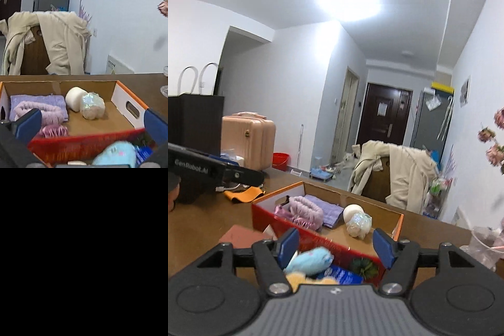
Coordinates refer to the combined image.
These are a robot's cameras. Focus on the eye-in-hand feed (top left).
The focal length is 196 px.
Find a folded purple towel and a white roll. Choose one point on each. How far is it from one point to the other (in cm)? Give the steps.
Folded purple towel: at (59, 100), depth ≈ 47.9 cm
White roll: at (75, 99), depth ≈ 48.0 cm
Gap across the image ≈ 4.3 cm
Depth gap = 48.0 − 47.9 = 0.1 cm
Total distance = √(gap across the image² + depth gap²) = √(4.3² + 0.1²) = 4.3 cm
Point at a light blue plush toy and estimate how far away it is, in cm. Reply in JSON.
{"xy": [117, 154], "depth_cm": 28.4}
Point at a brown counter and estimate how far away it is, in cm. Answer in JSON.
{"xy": [147, 82], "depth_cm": 77.9}
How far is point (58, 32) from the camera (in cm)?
119.0
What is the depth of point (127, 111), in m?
0.504
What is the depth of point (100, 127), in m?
0.455
